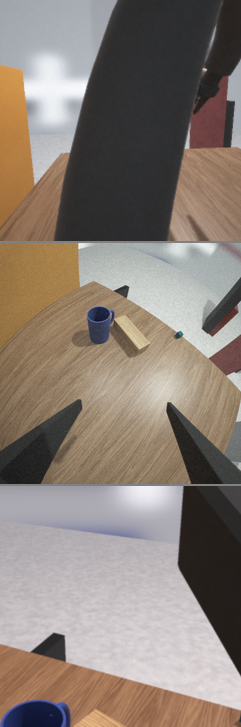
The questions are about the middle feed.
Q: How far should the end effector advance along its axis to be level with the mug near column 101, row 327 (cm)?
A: 25.5 centimetres
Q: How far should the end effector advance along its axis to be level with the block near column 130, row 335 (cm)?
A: 31.3 centimetres
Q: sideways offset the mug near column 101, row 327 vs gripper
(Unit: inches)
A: Left by 3.5 inches
